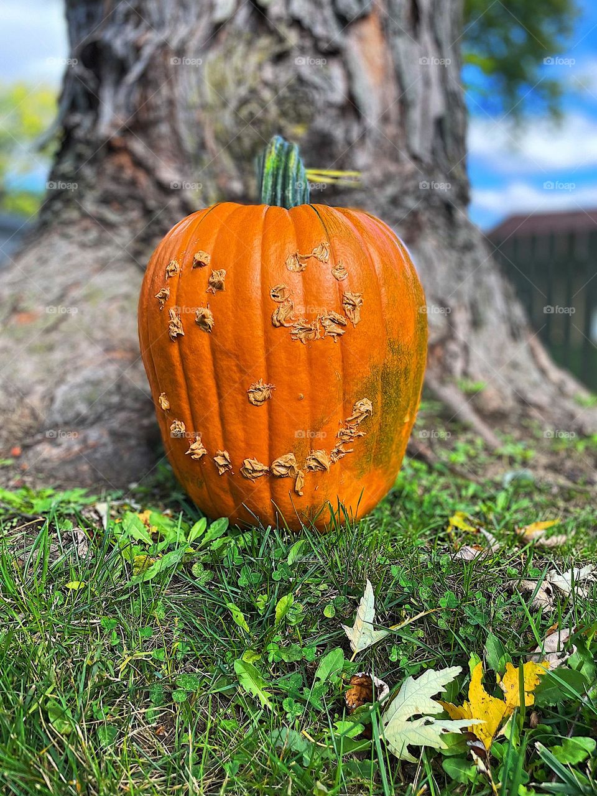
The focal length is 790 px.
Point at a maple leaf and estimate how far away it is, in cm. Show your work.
Pixel: (494, 704)
Edge pixels: (454, 719), (545, 662)
Apparent size = √((545 − 454)² + (719 − 662)²) = 107 px
True size ≈ 7.5 cm
Distance from the camera = focal length × true size / apparent size = 790 × 7.5 / 107 = 55.4 cm
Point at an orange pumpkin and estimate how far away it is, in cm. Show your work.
Pixel: (282, 359)
Edge pixels: (275, 142), (298, 528)
Apparent size = √((298 − 275)² + (528 − 142)²) = 387 px
True size ≈ 33.4 cm
Distance from the camera = focal length × true size / apparent size = 790 × 33.4 / 387 = 68.2 cm
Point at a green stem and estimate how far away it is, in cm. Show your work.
Pixel: (282, 175)
Edge pixels: (275, 135), (289, 209)
Apparent size = √((289 − 275)² + (209 − 135)²) = 75 px
True size ≈ 7.0 cm
Distance from the camera = focal length × true size / apparent size = 790 × 7.0 / 75 = 73.7 cm
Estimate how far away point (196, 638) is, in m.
0.603
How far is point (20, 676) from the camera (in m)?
0.557
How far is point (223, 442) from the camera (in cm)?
69.6
